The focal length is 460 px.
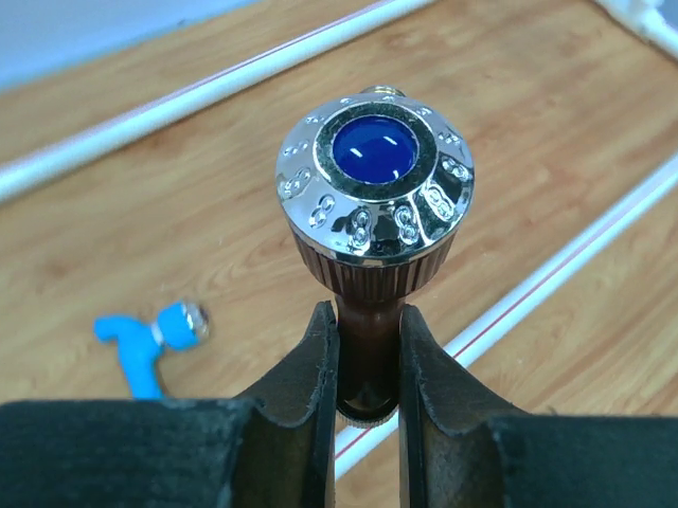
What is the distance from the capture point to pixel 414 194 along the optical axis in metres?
0.089

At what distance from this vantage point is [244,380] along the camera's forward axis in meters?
0.378

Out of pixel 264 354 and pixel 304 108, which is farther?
pixel 304 108

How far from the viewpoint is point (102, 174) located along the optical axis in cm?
47.2

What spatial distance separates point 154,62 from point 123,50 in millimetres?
43

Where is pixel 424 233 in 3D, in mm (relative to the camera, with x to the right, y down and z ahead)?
(17, -4, 88)

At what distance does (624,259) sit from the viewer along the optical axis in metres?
0.435

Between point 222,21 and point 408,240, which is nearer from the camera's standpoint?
point 408,240

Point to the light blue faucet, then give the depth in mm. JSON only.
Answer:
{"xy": [148, 333], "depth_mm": 367}

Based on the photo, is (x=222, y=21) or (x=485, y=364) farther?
(x=222, y=21)

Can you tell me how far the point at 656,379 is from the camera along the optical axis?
1.240ft

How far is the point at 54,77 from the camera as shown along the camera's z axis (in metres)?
0.531

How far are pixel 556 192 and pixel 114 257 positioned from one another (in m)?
0.443

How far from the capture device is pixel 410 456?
91 mm

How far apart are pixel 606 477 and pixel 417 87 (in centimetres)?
56.0

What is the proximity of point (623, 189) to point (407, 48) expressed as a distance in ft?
1.018

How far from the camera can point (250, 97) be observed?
52.5cm

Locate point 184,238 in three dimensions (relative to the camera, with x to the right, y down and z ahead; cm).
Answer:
(-14.2, -1.4, 44.0)
